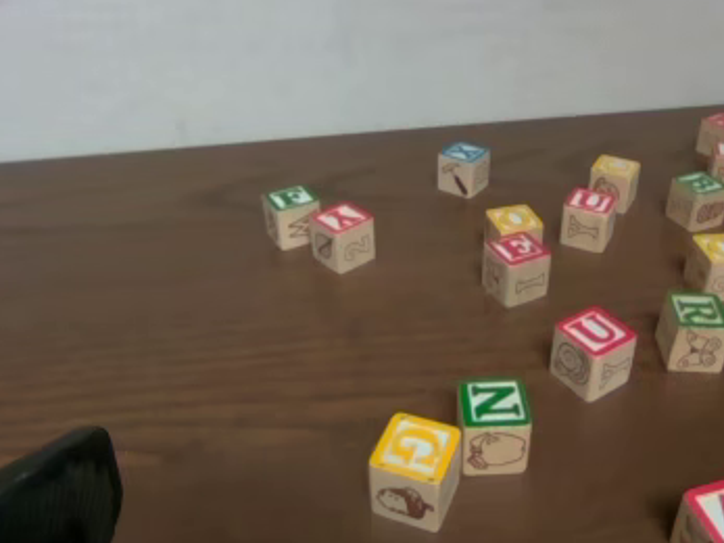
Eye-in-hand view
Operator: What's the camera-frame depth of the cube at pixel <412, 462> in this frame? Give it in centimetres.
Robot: 26.6
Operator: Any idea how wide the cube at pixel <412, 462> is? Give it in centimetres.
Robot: 3.6
